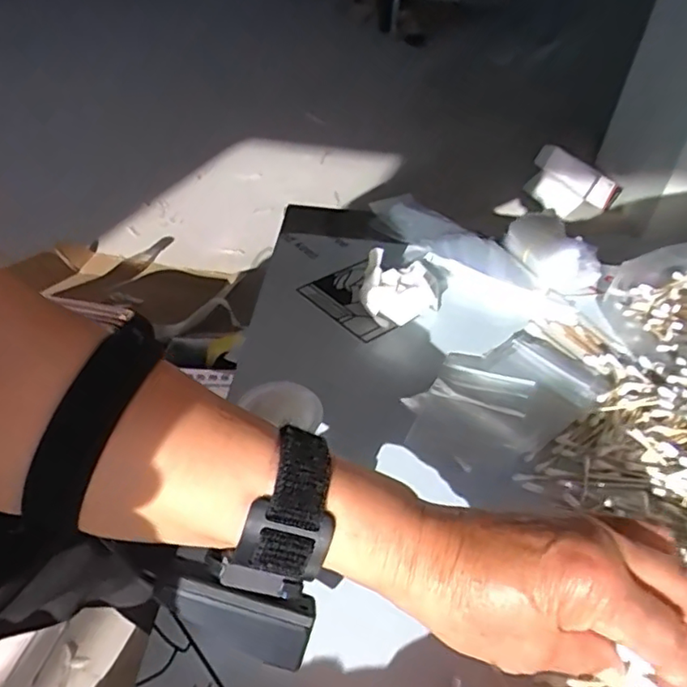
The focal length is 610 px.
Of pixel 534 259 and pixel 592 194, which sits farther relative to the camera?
pixel 592 194

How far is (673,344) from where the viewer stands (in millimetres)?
469

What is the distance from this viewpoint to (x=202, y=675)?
29.5 centimetres

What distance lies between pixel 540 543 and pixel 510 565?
0.049 ft

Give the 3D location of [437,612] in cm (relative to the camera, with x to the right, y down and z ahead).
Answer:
(3.8, 10.9, 24.5)

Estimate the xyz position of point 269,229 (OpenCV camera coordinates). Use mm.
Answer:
(-178, -274, 1459)

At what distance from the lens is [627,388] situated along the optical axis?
0.44 meters

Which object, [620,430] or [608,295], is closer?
[620,430]

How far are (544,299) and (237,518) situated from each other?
14.56 inches

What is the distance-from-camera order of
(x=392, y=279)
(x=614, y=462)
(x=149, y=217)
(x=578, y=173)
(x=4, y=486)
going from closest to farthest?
(x=4, y=486) → (x=614, y=462) → (x=392, y=279) → (x=149, y=217) → (x=578, y=173)

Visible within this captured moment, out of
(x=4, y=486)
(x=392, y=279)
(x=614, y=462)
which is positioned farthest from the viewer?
(x=392, y=279)

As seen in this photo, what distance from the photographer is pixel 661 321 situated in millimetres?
507

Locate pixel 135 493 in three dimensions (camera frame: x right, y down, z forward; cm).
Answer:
(-7.8, 5.7, 22.9)

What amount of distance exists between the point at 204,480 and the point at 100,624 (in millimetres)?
638

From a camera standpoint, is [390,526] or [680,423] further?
[680,423]

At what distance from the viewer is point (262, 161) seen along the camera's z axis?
1.71 m

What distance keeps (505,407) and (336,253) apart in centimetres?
25.2

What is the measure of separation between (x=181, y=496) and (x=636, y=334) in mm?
411

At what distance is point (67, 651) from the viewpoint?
723 millimetres

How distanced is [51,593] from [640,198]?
1571mm

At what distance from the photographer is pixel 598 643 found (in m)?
0.26

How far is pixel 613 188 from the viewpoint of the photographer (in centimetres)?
159.3

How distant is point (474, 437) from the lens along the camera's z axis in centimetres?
40.3
